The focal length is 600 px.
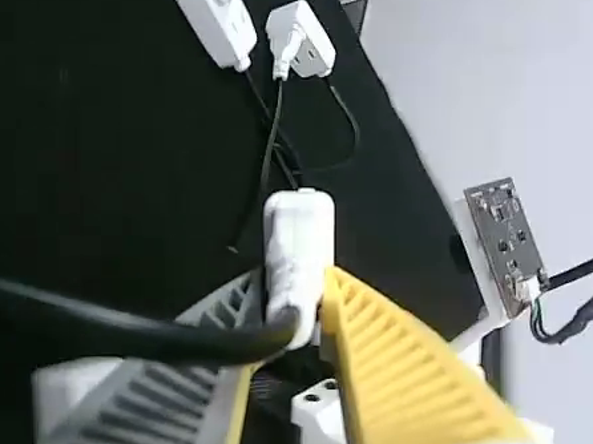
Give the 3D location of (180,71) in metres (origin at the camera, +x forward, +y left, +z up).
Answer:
(0.311, 0.060, 0.078)

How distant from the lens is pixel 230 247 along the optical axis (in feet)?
1.061

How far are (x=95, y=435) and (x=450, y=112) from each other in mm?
922

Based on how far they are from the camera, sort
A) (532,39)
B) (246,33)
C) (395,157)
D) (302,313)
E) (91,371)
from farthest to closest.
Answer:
(532,39) > (395,157) > (246,33) > (91,371) > (302,313)

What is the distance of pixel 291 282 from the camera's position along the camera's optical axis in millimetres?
117

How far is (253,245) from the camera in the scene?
338 mm

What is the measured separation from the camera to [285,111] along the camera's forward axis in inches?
14.64

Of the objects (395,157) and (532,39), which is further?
(532,39)

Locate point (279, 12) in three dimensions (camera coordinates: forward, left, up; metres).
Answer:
(0.362, 0.010, 0.127)

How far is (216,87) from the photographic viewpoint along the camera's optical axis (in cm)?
33.1

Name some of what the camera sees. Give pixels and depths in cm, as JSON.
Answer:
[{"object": "held plug", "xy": [298, 234], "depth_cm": 12.0}]

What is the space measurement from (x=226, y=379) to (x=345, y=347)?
0.066ft

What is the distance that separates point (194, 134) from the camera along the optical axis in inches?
12.35

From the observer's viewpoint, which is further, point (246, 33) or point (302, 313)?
point (246, 33)

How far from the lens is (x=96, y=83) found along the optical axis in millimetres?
270

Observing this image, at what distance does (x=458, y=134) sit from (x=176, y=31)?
688 mm

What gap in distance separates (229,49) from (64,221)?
0.125 m

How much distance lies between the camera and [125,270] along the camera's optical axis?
10.57 inches
